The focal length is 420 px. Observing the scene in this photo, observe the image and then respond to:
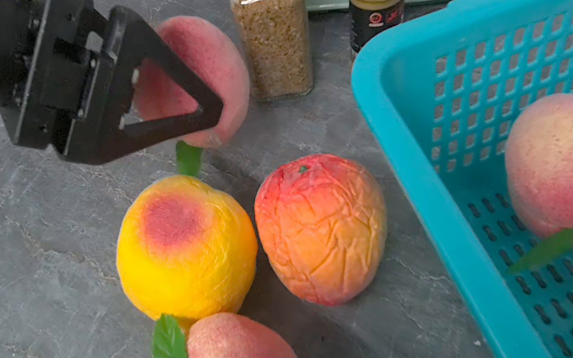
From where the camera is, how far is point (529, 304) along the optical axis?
231 mm

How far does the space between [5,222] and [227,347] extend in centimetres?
22.7

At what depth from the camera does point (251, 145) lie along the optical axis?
312mm

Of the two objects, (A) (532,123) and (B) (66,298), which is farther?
(B) (66,298)

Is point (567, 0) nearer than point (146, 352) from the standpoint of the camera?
Yes

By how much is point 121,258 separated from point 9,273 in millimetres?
127

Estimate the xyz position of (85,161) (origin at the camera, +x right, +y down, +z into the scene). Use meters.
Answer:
(-0.089, -0.007, 0.178)

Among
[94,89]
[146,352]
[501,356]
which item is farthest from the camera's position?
[146,352]

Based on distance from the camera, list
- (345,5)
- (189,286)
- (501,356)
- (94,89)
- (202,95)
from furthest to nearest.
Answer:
(345,5) → (202,95) → (189,286) → (94,89) → (501,356)

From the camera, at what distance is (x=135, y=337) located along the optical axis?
0.814 ft

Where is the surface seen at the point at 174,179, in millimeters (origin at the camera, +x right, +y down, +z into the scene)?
(-61, 0, 223)

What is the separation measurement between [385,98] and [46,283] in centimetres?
24.3

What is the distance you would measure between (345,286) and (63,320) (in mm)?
179

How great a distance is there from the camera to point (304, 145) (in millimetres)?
306

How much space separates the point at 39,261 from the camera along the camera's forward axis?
0.924 ft

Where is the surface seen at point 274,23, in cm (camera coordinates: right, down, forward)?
(-0.9, -9.6, 27.2)

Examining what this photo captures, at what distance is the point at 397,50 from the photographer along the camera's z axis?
0.197 meters

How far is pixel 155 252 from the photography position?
0.200m

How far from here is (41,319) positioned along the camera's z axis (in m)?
0.260

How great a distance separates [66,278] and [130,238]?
101mm

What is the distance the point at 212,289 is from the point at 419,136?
134 mm

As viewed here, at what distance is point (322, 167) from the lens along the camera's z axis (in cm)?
21.3

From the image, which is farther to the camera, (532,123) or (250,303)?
(250,303)
